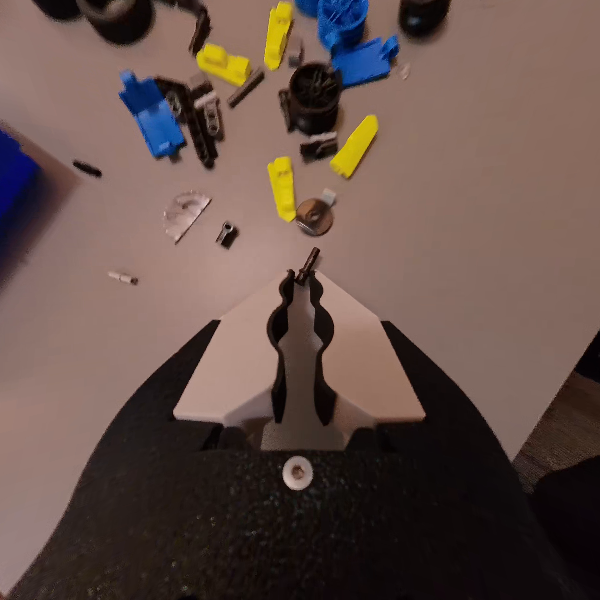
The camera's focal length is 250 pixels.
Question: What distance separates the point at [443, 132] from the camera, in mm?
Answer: approx. 163 mm

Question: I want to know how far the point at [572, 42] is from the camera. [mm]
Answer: approx. 162 mm

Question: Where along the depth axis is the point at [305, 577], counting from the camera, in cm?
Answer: approx. 3.8 cm

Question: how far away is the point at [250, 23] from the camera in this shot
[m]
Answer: approx. 0.171 m

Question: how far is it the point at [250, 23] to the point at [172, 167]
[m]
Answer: approx. 0.112 m

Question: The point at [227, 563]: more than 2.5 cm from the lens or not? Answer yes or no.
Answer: yes

